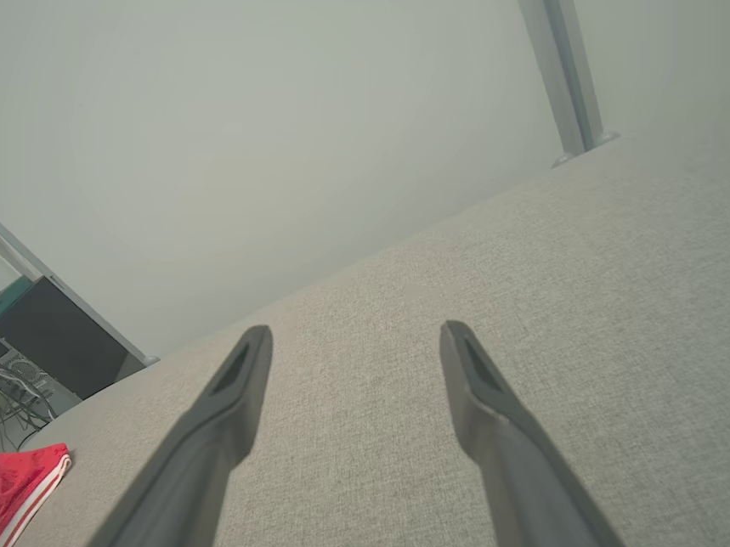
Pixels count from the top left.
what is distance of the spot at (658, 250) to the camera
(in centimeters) 26.3 centimeters.
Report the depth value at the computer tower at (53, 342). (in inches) 44.5 inches.
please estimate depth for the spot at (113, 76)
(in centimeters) 59.2 centimeters.
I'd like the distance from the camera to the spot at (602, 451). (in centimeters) 19.1 centimeters.
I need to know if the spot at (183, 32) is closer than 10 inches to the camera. No.
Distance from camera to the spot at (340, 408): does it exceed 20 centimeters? Yes.
